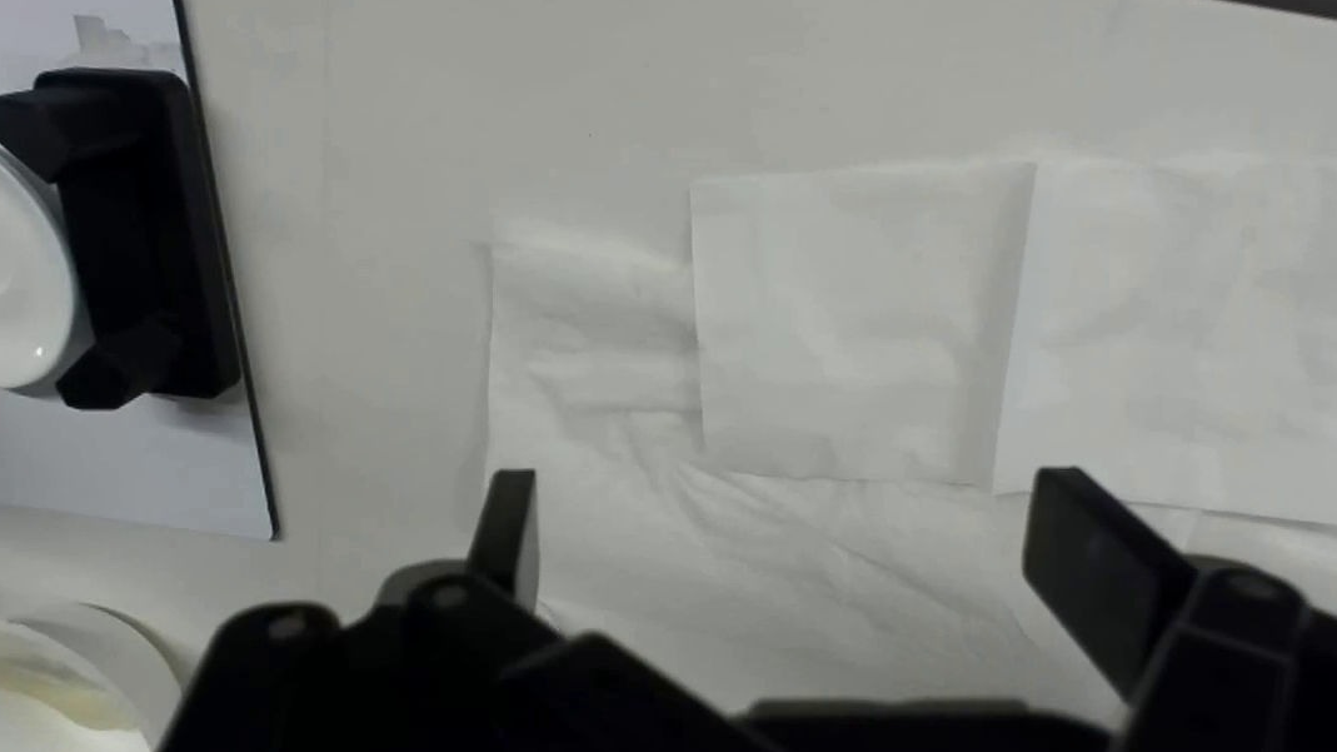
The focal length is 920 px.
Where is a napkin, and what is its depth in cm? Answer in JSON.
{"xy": [861, 329], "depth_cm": 34.6}
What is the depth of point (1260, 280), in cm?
30.9
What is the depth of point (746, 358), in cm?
36.1
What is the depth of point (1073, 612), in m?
0.144
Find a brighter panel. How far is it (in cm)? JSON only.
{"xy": [1196, 340], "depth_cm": 32.1}
